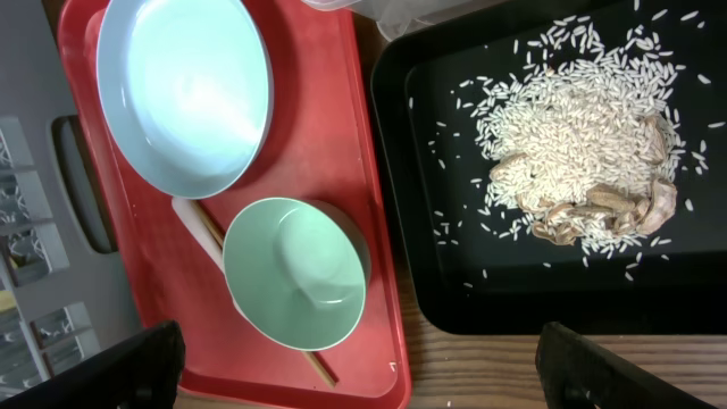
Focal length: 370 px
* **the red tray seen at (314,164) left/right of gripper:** Left
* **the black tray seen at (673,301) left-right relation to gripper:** Right
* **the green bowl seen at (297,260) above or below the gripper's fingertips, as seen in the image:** Above
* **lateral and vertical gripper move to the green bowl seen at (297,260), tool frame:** Left by 55 millimeters, down by 104 millimeters
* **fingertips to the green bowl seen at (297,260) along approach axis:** 195 millimeters
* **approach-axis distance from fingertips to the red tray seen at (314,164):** 206 millimeters
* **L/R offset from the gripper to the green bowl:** Left by 55 millimeters
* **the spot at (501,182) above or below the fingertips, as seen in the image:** Above
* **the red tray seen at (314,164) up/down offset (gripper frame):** Down by 22 millimeters
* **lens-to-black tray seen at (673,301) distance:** 213 millimeters
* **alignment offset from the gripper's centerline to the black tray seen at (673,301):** Right by 182 millimeters, down by 69 millimeters
